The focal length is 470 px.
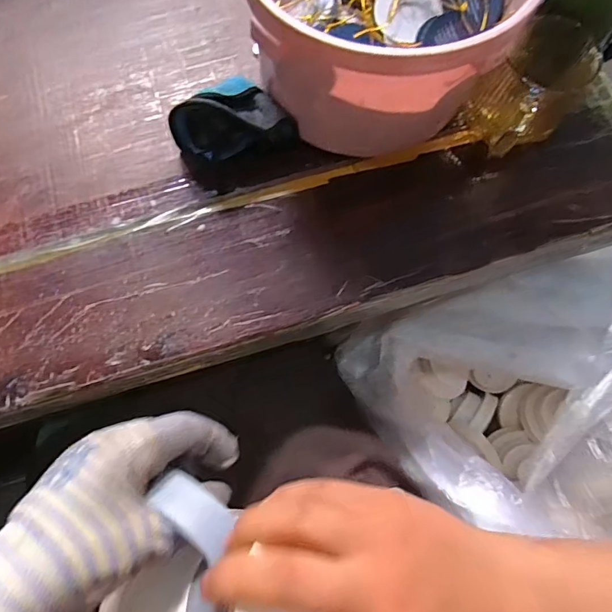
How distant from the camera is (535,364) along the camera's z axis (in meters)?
0.517

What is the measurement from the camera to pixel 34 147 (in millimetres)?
426

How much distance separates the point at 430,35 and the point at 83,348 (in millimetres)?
366

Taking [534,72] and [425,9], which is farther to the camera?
[534,72]

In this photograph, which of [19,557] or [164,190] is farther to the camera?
[164,190]

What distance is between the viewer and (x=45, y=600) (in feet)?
0.700

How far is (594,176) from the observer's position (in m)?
0.463

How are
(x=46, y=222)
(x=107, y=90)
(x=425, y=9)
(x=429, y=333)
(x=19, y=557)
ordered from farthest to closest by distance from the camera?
(x=429, y=333) → (x=107, y=90) → (x=46, y=222) → (x=425, y=9) → (x=19, y=557)

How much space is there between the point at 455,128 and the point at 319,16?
16.3cm

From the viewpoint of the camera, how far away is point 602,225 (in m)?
0.439

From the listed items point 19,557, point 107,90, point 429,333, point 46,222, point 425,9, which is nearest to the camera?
point 19,557

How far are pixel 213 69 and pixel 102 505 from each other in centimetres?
41.4

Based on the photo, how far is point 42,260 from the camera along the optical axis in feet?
1.290

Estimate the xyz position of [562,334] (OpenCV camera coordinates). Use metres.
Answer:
(0.244, 0.025, 0.496)

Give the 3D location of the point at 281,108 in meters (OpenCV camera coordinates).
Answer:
(-0.023, -0.175, 0.409)

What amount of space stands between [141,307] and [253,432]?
205mm

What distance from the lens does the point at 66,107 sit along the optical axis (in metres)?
0.439

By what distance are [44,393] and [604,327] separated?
1.595ft

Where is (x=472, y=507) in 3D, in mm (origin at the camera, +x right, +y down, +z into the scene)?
(145, 177, 456)

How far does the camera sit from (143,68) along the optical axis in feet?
1.508

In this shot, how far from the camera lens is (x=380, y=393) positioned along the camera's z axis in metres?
0.524

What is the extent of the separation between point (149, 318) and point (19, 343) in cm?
10.8

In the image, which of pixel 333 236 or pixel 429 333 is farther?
pixel 429 333
